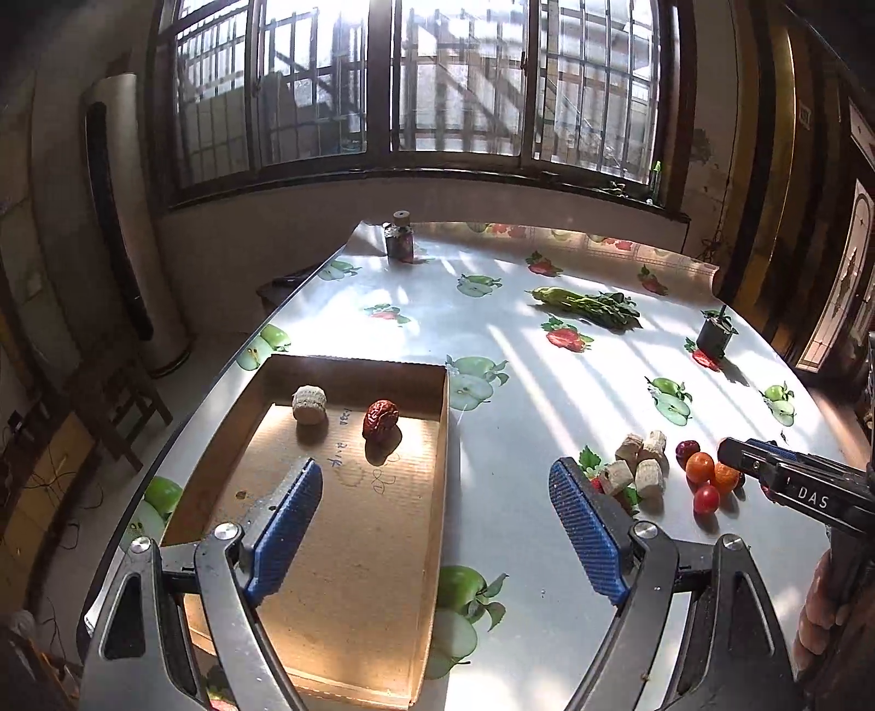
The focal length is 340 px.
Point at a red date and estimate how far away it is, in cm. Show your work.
Pixel: (381, 415)
Endpoints: (373, 441), (387, 399)
Size in pixels = √((387 − 373)² + (441 − 399)²) = 44 px
True size ≈ 4.1 cm
Distance = focal length × true size ÷ size in pixels = 340 × 4.1 ÷ 44 = 31.7 cm
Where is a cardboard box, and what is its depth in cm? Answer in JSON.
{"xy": [348, 621], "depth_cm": 18.0}
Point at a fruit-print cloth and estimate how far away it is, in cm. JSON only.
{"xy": [533, 398], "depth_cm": 36.2}
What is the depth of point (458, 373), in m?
0.39
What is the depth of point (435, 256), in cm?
69.0
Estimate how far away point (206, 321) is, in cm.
168.2
